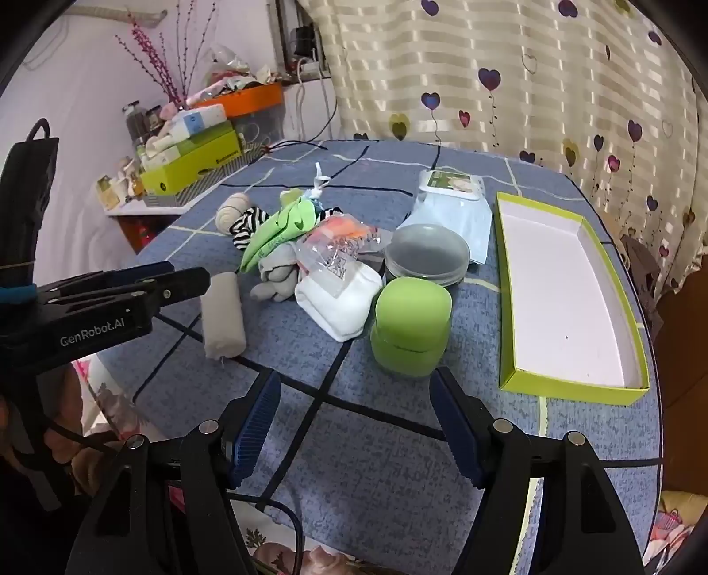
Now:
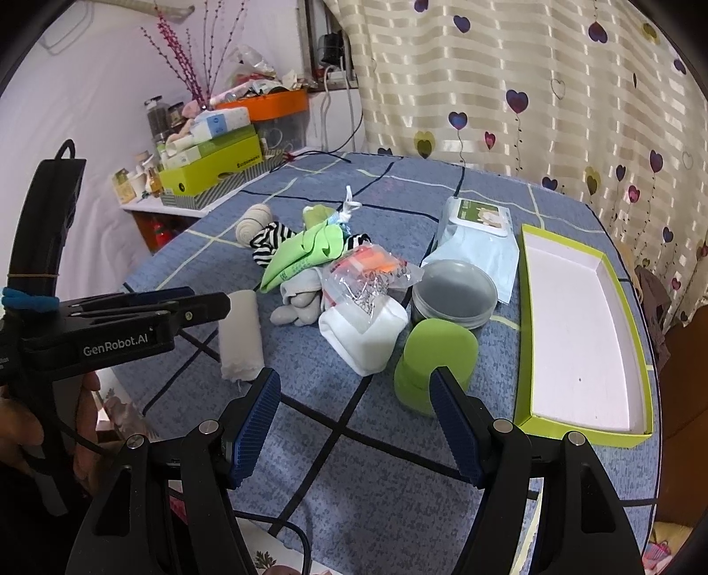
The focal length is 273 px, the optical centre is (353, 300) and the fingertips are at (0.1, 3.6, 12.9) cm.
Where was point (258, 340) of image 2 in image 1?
[240, 318]
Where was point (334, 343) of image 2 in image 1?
[311, 312]
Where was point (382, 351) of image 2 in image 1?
[358, 315]
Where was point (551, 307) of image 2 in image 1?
[530, 270]
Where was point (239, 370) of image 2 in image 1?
[221, 346]
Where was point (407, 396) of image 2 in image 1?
[386, 358]
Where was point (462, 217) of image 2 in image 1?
[432, 185]
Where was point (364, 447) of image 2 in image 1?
[347, 413]
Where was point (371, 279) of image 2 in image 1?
[341, 244]
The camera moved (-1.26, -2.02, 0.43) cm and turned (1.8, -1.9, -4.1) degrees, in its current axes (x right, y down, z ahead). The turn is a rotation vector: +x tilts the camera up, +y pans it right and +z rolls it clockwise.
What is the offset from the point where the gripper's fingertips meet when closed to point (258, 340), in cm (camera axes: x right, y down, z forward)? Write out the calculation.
Same point in image 1: (240, 318)
Lens distortion: too large to triangulate
Estimated depth ~ 23.2 cm
Right of the camera ~ -8.4 cm
Down from the camera ~ 3.6 cm
From the fingertips = (right, down, depth) - fingertips = (-8.4, 3.6, 23.2) - (0.1, 3.6, 12.9) = (-8.5, 0.0, 10.3) cm
Between the fingers? no
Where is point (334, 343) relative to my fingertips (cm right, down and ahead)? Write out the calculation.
Same point in image 1: (311, 312)
Lens distortion: small
Corrected for the turn = (311, 312) rotated by (-1.8, 1.9, 4.1) degrees = (319, 318)
Disparity in y = 318 - 343 = -25 px
Pixels from centre = 318 - 300 = 18 px
Depth = (focal length * move down - pixels from centre * move ahead) / disparity = (273 * (-2.02) - 18 * 0.43) / (-25) = (-551.46 - 7.74) / (-25) = -559.2 / (-25) = 22.4 cm
Right of the camera = (x - centre x) * depth / focal length = (334 - 353) * 22.4 / 273 = -1.6 cm
Down from the camera = (y - centre y) * depth / focal length = (343 - 300) * 22.4 / 273 = 3.5 cm
From the fingertips = (right, down, depth) - fingertips = (-1.6, 3.5, 22.4) - (0.1, 3.6, 12.9) = (-1.7, -0.1, 9.5) cm
Between the fingers? no
